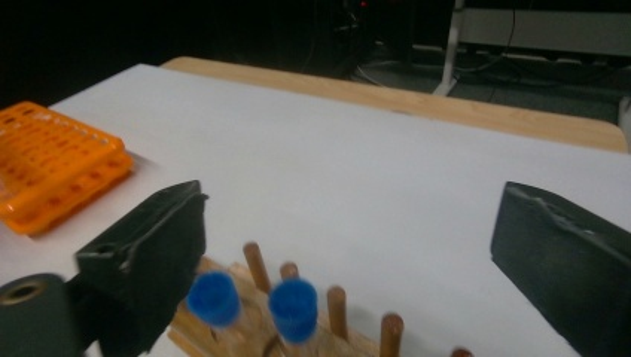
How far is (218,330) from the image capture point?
0.407 feet

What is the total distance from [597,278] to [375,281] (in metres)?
0.193

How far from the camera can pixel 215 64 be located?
671 mm

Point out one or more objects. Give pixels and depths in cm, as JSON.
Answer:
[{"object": "wooden rack", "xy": [246, 329], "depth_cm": 13.9}]

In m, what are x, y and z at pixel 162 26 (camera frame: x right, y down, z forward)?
(-0.645, -0.645, 1.364)

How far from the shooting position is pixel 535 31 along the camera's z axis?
4.463 ft

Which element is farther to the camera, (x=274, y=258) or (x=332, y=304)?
(x=274, y=258)

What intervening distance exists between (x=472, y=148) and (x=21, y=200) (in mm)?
443

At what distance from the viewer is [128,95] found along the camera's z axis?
1.816ft

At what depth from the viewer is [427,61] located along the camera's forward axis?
78.25 inches

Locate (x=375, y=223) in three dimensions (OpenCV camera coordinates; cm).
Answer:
(5.4, 4.1, 28.6)

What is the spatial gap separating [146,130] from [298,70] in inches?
51.79

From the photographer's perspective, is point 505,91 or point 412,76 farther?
point 412,76

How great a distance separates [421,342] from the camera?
8.18 inches

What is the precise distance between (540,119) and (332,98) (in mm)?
281

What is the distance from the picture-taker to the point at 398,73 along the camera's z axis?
6.273 feet

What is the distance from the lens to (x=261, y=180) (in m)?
0.347

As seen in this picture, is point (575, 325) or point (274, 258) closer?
point (575, 325)
